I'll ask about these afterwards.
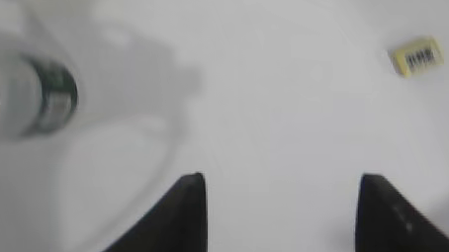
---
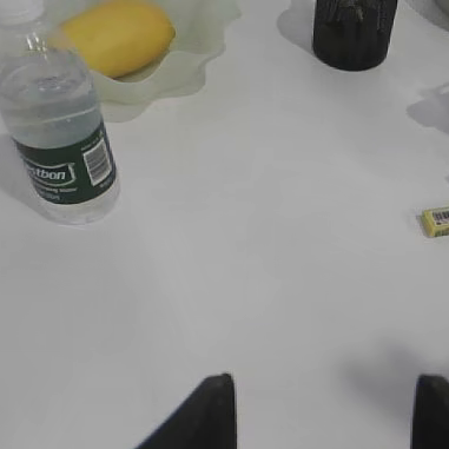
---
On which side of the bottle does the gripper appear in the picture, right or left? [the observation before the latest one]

right

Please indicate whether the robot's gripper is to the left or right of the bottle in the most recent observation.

right

